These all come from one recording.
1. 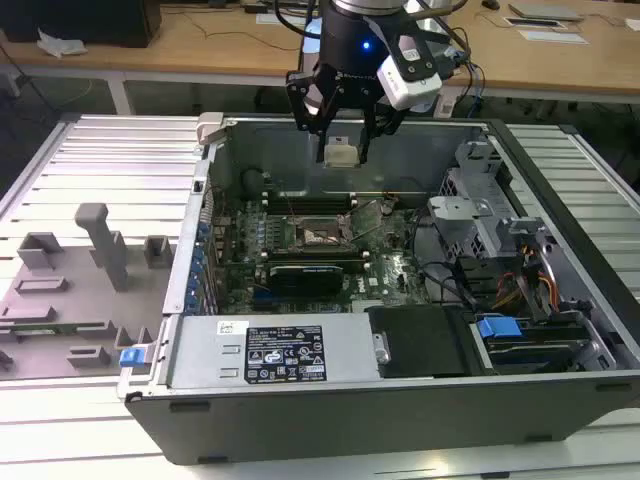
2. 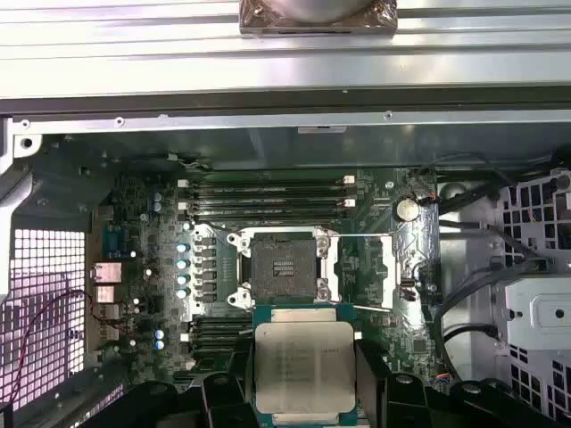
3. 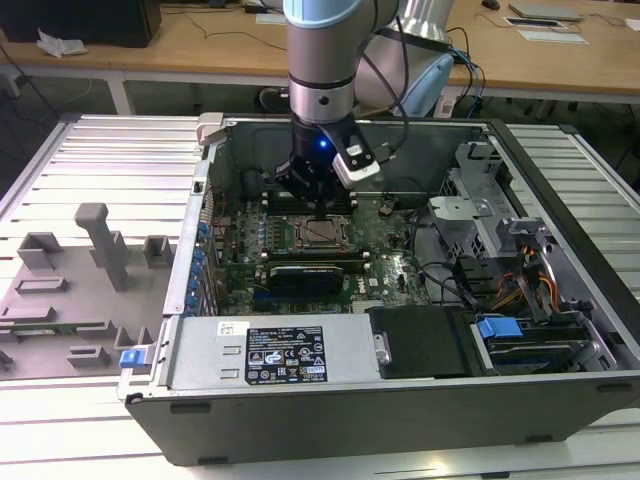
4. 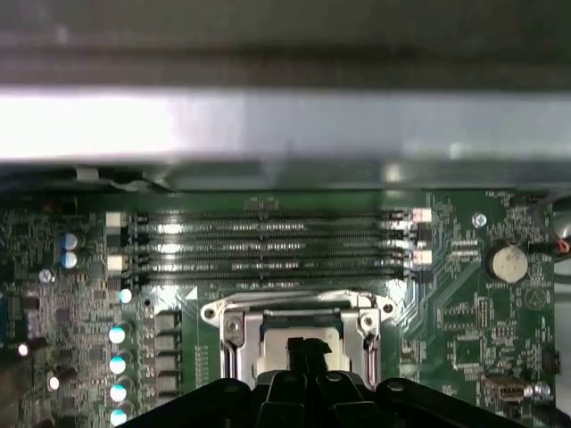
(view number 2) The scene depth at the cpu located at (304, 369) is 15 cm.
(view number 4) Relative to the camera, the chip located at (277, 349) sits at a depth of 18 cm.
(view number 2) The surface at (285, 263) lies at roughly 32 cm from the camera.
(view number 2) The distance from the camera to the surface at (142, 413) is 9 cm.
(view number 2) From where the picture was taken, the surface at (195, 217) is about 33 cm away.
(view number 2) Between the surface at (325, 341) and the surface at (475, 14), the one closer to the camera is the surface at (325, 341).
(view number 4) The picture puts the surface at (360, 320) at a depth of 18 cm.
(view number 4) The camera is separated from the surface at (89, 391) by 18 cm.
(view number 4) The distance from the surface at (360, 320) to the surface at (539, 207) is 12 cm.
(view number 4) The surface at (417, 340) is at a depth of 19 cm.
